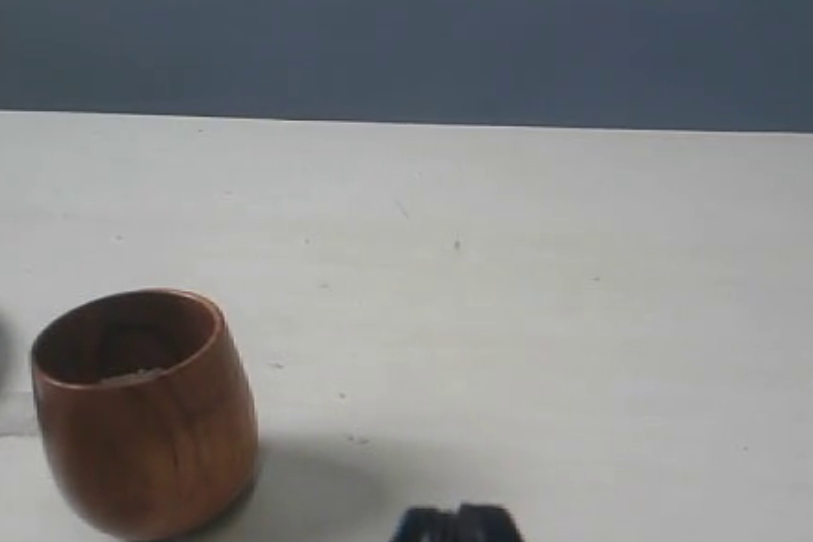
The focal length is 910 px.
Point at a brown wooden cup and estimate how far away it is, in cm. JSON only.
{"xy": [145, 407], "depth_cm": 30.5}
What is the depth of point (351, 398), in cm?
42.1
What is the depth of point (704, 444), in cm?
39.0
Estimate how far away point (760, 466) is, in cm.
37.9
